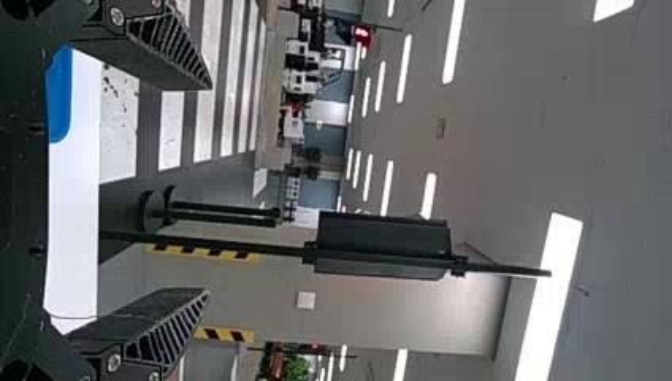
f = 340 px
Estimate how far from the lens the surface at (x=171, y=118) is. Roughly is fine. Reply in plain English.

Roughly 2.6 m.

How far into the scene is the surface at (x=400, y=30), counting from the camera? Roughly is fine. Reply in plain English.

The depth is 7.1 m.

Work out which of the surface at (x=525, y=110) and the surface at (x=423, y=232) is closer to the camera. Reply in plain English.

The surface at (x=423, y=232) is closer.

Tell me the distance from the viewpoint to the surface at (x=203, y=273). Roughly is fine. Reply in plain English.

The camera is 2.4 m from the surface at (x=203, y=273).

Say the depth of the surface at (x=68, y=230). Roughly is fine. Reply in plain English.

The surface at (x=68, y=230) sits about 0.5 m away.

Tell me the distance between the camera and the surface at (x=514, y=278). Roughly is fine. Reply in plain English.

The surface at (x=514, y=278) sits about 2.5 m away.

